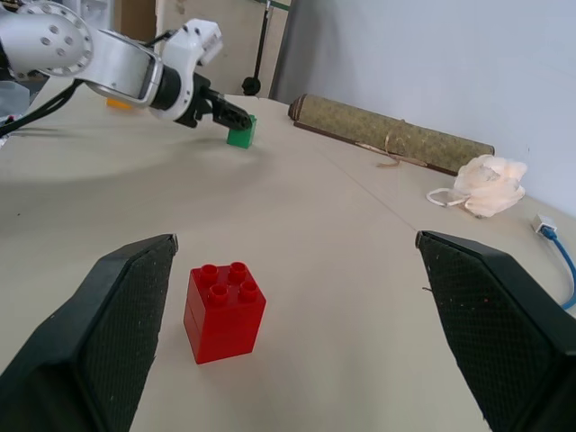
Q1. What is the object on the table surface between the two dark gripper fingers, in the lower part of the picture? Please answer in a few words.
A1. A red toy building block

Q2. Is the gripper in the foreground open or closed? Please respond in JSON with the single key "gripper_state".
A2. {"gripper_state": "open"}

Q3. Can you measure the red cube @ (222, 311) to the spot at pixel (475, 337)? Roughly is fine.
A3. approx. 12 cm

Q4. Estimate the camera's range to the red cube @ (222, 311). Roughly is fine.
A4. approx. 17 cm

Q5. Estimate how far from the lens the spot at pixel (571, 265) is. Roughly is fine.
A5. approx. 39 cm

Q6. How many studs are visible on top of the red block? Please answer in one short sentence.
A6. There are four studs visible on top of the red block.

Q7. The spot at pixel (134, 328) is how far from the camera? Roughly is fine.
A7. approx. 7 cm

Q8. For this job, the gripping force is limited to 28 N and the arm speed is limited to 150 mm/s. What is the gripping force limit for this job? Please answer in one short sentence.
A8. The gripping force limit for this job is 28 N.

